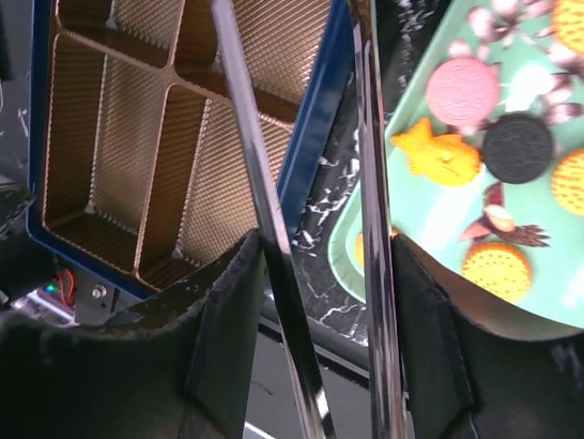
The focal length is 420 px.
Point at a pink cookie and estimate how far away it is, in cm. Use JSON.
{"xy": [462, 90], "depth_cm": 27.8}
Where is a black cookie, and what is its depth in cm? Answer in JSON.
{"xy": [519, 141], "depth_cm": 27.0}
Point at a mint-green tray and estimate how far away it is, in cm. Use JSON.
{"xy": [574, 293], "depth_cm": 30.3}
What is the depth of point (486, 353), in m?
0.06
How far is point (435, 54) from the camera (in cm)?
27.3
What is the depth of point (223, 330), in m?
0.09
